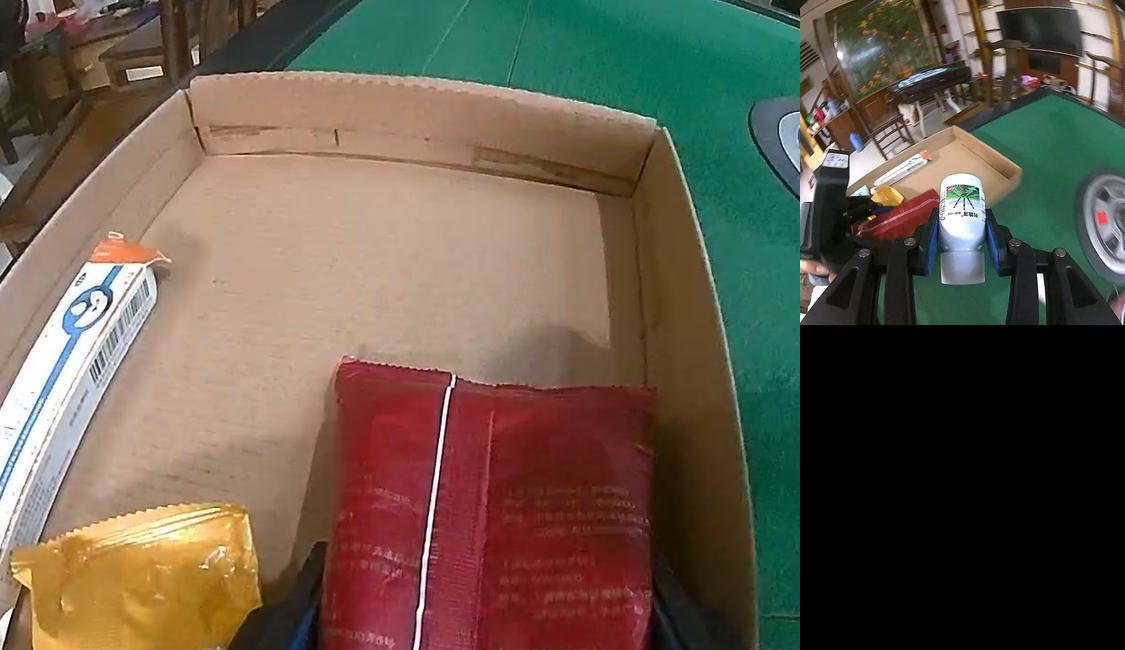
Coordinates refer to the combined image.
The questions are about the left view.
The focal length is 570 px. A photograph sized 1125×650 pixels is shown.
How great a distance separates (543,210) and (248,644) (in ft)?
0.589

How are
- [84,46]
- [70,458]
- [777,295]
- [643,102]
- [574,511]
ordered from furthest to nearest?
[84,46], [643,102], [777,295], [70,458], [574,511]

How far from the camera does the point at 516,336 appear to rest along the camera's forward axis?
169 millimetres

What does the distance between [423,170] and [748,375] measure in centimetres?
14.8

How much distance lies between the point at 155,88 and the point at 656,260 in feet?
3.585

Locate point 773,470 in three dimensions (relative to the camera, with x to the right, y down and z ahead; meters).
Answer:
(0.110, 0.041, 0.136)

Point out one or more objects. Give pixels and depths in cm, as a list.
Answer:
- white toothpaste carton [52, 415]: 13.6 cm
- gold packet [143, 589]: 9.9 cm
- open cardboard box [703, 305]: 13.2 cm
- red foil packet [492, 617]: 8.8 cm

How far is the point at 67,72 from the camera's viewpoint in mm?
1828

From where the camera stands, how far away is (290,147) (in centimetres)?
23.9

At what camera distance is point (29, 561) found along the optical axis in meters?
0.107

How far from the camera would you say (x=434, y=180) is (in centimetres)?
22.2

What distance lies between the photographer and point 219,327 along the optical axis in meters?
0.176

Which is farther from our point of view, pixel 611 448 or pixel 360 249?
pixel 360 249

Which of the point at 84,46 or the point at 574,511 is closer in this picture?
the point at 574,511

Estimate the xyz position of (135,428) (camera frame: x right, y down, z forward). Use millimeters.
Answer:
(-79, 28, 152)

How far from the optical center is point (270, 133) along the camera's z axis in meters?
0.236

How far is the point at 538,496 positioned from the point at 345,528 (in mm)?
38

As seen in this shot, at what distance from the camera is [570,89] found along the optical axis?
11.48 inches
